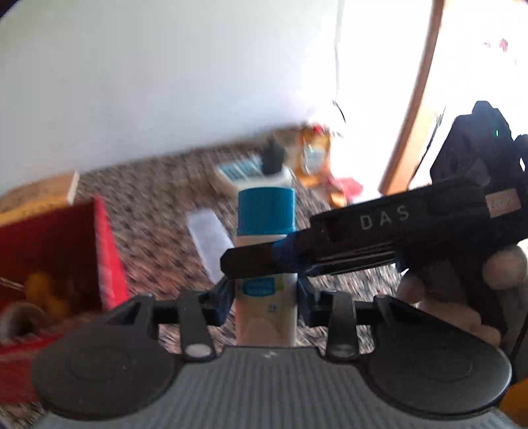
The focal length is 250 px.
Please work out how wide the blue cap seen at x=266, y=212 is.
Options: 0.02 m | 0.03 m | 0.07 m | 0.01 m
0.03 m
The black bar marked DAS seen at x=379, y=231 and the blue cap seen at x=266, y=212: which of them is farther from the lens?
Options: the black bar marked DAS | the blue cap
the blue cap
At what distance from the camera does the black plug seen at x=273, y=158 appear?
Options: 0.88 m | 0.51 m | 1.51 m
0.51 m
